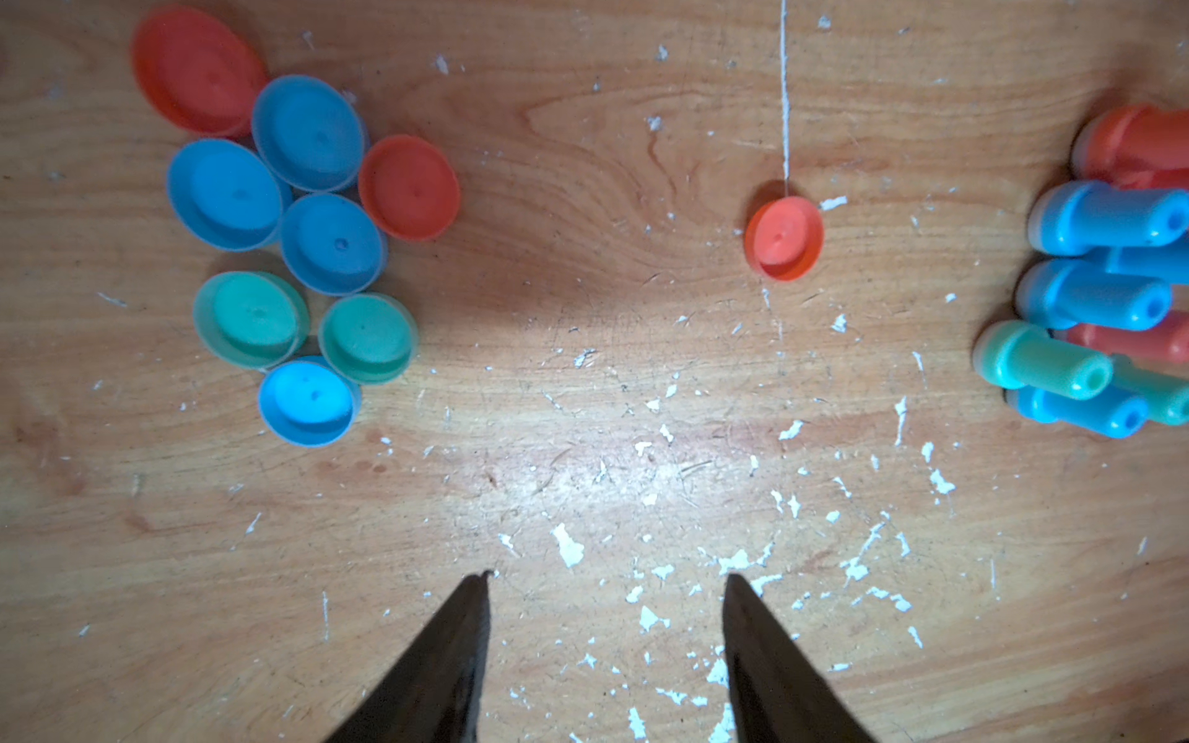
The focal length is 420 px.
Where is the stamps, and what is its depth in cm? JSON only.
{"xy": [1095, 303], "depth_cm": 15.2}
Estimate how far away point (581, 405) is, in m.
0.153
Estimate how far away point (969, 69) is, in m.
0.147
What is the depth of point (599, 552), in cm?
17.2
